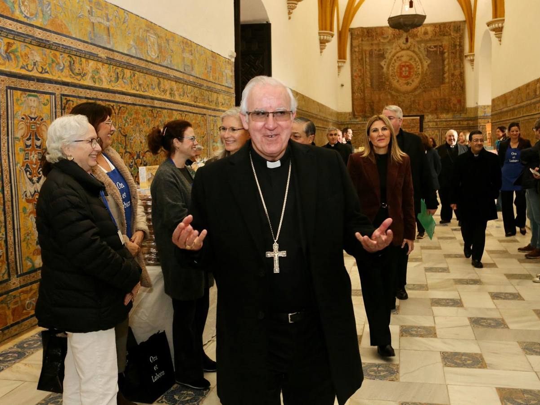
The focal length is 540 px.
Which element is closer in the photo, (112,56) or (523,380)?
(523,380)

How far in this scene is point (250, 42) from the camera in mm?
13111

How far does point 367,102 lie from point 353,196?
76.4 feet

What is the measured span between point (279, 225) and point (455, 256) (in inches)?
268

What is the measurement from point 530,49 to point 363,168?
1109cm

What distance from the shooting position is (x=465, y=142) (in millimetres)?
16124

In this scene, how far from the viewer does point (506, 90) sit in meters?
16.6

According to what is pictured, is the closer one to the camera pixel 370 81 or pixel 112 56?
pixel 112 56

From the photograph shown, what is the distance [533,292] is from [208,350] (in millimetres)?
4018

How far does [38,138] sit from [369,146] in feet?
9.65

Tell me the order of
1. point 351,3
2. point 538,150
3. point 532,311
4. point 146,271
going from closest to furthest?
point 146,271, point 532,311, point 538,150, point 351,3

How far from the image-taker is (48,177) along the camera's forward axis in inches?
111

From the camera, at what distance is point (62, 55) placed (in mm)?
5074

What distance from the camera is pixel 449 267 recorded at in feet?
25.6

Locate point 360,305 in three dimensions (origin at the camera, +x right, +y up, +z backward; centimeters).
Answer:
(100, -114, -604)

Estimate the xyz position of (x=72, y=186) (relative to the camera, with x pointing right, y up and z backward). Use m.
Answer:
(-1.01, 0.08, -2.75)

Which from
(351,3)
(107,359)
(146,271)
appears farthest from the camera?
(351,3)

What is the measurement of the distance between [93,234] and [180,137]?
131 centimetres

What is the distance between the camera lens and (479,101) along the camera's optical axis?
2340cm

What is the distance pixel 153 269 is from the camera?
4164mm

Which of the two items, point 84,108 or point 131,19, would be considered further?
point 131,19

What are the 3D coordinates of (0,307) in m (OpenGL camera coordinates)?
(-2.17, -0.85, -4.35)

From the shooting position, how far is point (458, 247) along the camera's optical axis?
30.4 feet
